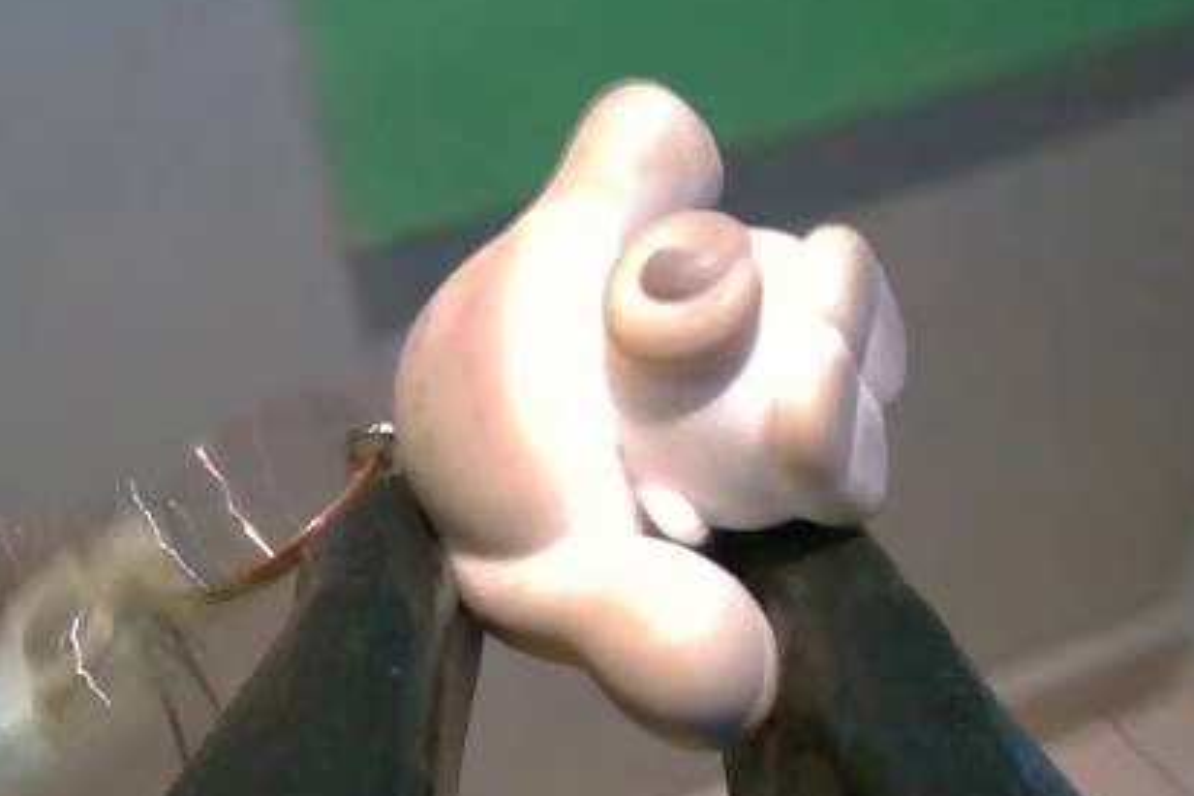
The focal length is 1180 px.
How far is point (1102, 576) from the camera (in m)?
0.88
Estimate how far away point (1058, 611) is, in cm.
88.4
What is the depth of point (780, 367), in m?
0.08
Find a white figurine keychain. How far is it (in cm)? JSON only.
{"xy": [643, 370], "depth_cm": 7.8}
